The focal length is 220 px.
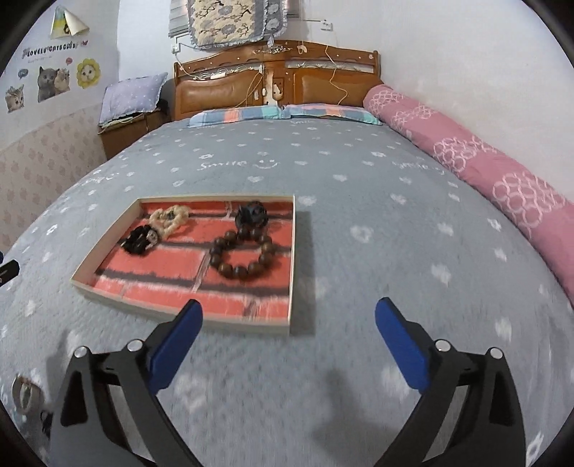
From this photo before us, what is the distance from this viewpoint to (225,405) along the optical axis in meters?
0.153

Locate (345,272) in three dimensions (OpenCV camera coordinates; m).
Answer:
(0.075, 0.047, 0.280)

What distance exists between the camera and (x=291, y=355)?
0.196m

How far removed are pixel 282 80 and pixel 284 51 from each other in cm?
30.2

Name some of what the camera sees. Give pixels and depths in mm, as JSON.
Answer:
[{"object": "tray", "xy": [251, 325], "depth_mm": 196}]

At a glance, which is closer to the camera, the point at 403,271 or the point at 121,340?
the point at 121,340

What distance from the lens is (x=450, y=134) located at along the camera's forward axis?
0.677 meters

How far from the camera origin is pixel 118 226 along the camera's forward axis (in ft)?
1.076

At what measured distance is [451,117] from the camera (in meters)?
0.778

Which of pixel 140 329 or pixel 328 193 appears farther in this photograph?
pixel 328 193

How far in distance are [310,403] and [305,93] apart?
1833mm

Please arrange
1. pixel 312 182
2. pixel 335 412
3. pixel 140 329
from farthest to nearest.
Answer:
pixel 312 182 > pixel 140 329 > pixel 335 412

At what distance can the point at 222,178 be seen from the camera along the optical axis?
0.523 meters

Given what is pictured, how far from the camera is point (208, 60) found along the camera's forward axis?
4.504 ft

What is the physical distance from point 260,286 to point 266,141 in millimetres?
701

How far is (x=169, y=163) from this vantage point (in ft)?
2.159

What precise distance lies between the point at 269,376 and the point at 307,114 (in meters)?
1.429

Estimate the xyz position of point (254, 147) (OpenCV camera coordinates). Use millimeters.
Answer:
(-121, -320, 746)
